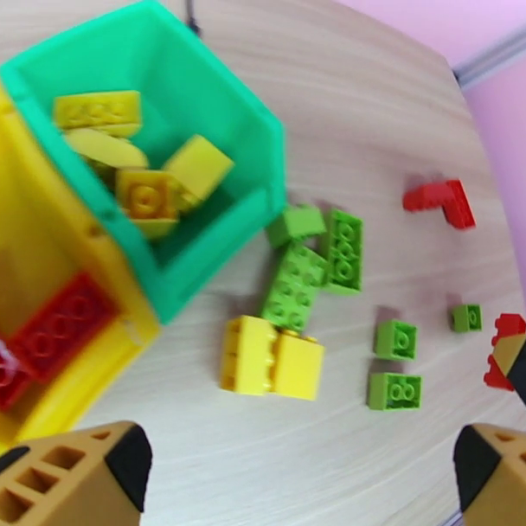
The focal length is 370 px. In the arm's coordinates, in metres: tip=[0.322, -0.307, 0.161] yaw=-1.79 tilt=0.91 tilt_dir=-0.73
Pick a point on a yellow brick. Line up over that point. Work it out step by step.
Yellow brick: at (249, 336)
Where the gripper would land: (176, 401)
Gap right in the image ≈ 0.038 m
Gap up in the image ≈ 0.043 m
Image right, in the arm's axes = (cos(yaw), sin(yaw)) = (cos(-1.79), sin(-1.79)) = (-0.217, -0.976)
Image up, in the arm's axes = (-sin(yaw), cos(yaw)) = (0.976, -0.217)
Move = gap right × image right + gap up × image up = 0.038 × (-0.217, -0.976) + 0.043 × (0.976, -0.217) = (0.034, -0.046) m
New position = tip + move = (0.322, -0.307) + (0.034, -0.046) = (0.356, -0.353) m
Length of the move = √(0.034² + (-0.046)²) = 0.057 m
Lined up to begin with (within 0.02 m)? 0.057 ≥ 0.02, so no
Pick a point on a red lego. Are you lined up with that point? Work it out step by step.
Red lego: at (79, 311)
Where the gripper would land: (176, 401)
Gap right in the image ≈ -0.066 m
Gap up in the image ≈ 0.048 m
Image right, in the arm's axes = (cos(yaw), sin(yaw)) = (cos(-1.79), sin(-1.79)) = (-0.217, -0.976)
Image up, in the arm's axes = (-sin(yaw), cos(yaw)) = (0.976, -0.217)
Move = gap right × image right + gap up × image up = -0.066 × (-0.217, -0.976) + 0.048 × (0.976, -0.217) = (0.061, 0.054) m
New position = tip + move = (0.322, -0.307) + (0.061, 0.054) = (0.383, -0.253) m
Length of the move = √(0.061² + 0.054²) = 0.081 m
Lined up (within 0.02 m)? 0.081 ≥ 0.02, so no
